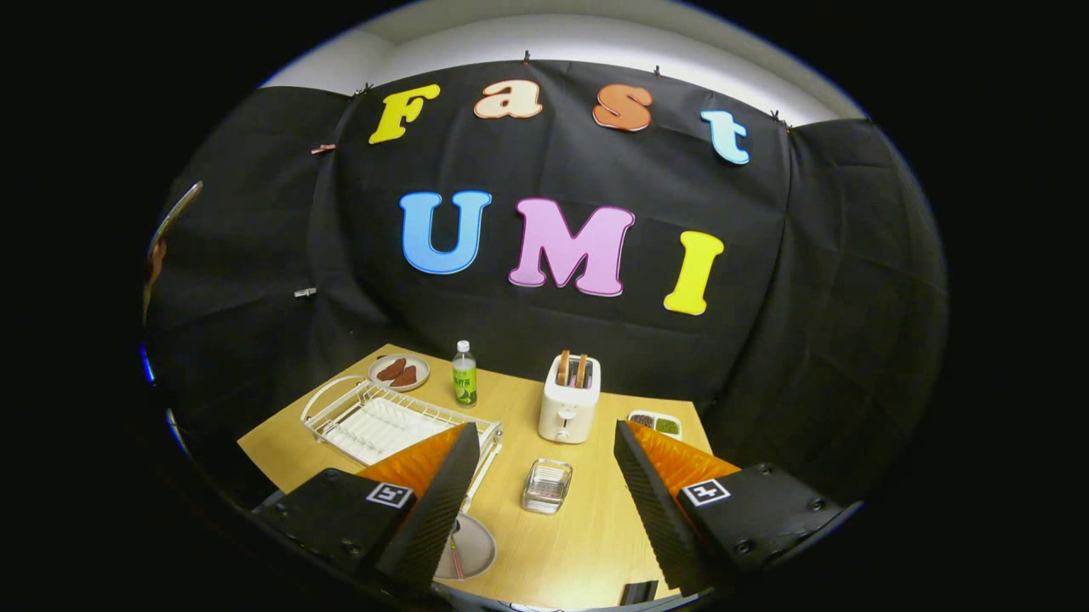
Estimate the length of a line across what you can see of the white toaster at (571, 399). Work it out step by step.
Real size ≈ 11.2 cm
Endpoints: (543, 395), (596, 403)
Size in the image = √((596 − 543)² + (403 − 395)²) = 54 px
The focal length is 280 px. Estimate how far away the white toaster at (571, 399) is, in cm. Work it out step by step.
Depth = focal length × real size ÷ size in the image = 280 × 11.2 ÷ 54 = 58.1 cm
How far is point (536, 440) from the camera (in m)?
0.595
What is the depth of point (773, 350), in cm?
73.6
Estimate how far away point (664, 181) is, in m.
0.695
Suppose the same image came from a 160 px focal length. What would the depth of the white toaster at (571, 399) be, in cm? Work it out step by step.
Depth = focal length × real size ÷ size in the image = 160 × 11.2 ÷ 54 = 33.2 cm
